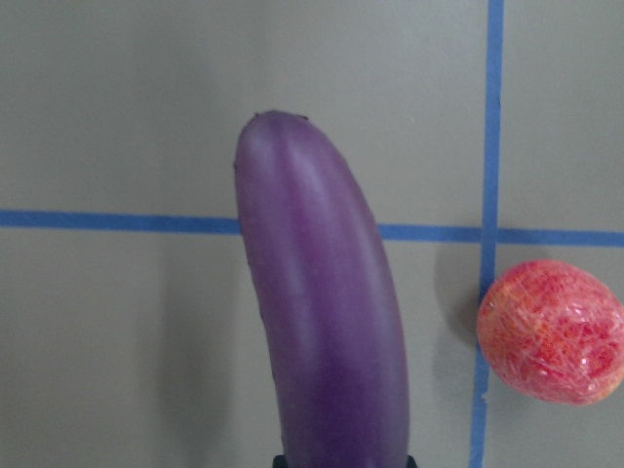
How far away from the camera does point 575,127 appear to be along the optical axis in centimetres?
28.1

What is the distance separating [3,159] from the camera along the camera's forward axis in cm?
25.7

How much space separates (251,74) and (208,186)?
0.230 ft

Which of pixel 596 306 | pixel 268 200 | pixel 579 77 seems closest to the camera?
pixel 268 200

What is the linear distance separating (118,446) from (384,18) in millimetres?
303

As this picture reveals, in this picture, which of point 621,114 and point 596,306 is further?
point 621,114

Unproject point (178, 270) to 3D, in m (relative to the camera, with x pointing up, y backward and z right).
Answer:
(-0.021, -0.269, -0.079)

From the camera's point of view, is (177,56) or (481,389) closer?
(177,56)

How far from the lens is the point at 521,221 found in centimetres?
28.3

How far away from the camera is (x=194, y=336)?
273 mm

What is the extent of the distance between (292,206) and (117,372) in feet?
0.683

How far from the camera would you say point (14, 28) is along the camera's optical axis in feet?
0.828

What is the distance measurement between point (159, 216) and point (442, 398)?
0.681 feet

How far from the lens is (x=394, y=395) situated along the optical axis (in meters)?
0.128

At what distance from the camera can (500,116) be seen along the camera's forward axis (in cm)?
27.7

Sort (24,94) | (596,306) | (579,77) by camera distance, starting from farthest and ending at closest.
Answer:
(579,77), (24,94), (596,306)

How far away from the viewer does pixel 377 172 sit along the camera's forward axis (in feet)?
0.898

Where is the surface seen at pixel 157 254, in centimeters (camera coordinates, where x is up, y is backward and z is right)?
(-1.1, -26.7, -9.1)

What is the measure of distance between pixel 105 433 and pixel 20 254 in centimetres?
11.8

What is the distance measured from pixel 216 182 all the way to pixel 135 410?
0.147 metres

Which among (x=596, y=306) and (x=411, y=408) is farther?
(x=411, y=408)

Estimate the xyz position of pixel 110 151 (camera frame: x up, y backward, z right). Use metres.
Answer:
(0.049, -0.261, -0.116)

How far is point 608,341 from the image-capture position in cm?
21.5
